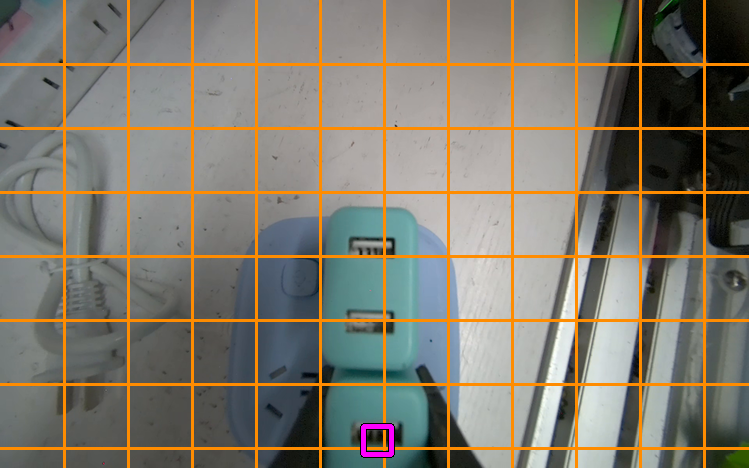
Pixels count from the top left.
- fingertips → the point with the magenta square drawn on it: 2.9 centimetres
